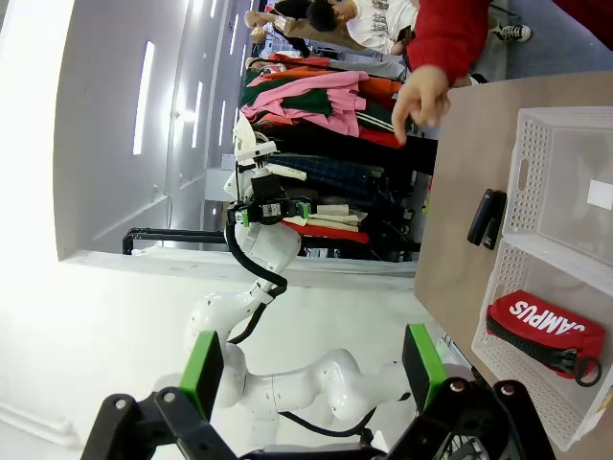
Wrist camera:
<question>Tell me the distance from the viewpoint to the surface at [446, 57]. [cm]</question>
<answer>42.9 centimetres</answer>
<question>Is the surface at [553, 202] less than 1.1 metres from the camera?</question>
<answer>yep</answer>
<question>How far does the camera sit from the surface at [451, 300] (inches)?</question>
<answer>30.8 inches</answer>
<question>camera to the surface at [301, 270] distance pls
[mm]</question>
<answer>2159 millimetres</answer>
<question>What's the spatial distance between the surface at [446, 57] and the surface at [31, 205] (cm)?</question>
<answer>204.8 centimetres</answer>
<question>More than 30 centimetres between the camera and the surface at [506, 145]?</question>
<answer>yep</answer>
